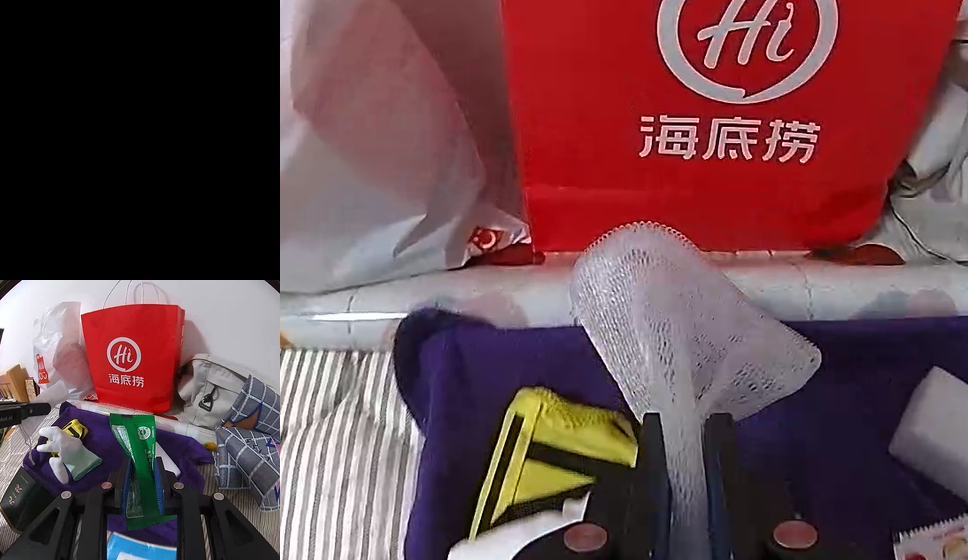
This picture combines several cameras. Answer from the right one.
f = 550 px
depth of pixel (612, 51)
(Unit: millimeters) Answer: 238 millimeters
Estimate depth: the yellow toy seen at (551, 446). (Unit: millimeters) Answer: 239 millimeters
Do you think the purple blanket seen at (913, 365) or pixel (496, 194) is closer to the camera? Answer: The purple blanket seen at (913, 365)
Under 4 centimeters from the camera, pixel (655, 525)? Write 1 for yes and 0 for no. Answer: 0
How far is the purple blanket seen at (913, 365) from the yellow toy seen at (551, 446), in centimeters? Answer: 19.9 centimeters
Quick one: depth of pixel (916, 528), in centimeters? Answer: 22.2 centimeters
